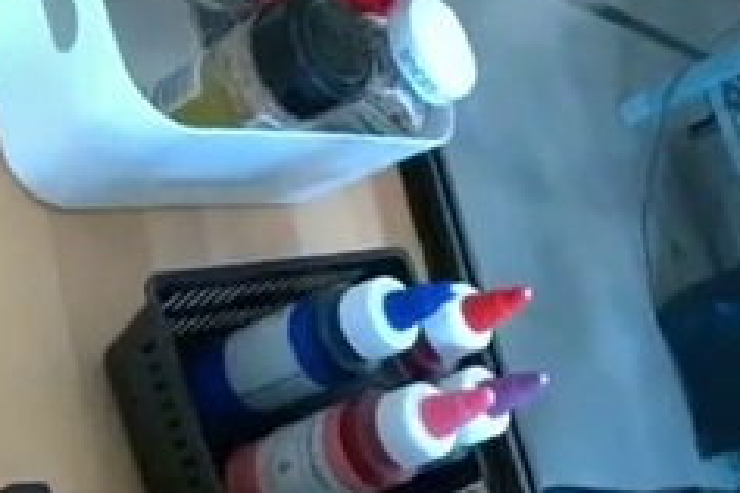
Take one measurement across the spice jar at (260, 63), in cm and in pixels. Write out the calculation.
Physical size ≈ 4.1 cm
Endpoints: (241, 24), (292, 127)
Size in the image = √((292 - 241)² + (127 - 24)²) = 115 px
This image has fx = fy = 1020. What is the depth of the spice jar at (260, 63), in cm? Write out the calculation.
Distance = focal length × physical size / size in the image = 1020 × 4.1 / 115 = 36.4 cm
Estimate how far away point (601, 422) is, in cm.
241.0
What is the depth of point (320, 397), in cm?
38.5
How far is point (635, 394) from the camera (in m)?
2.585
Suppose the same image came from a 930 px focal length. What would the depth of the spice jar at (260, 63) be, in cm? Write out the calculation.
Distance = focal length × physical size / size in the image = 930 × 4.1 / 115 = 33.2 cm
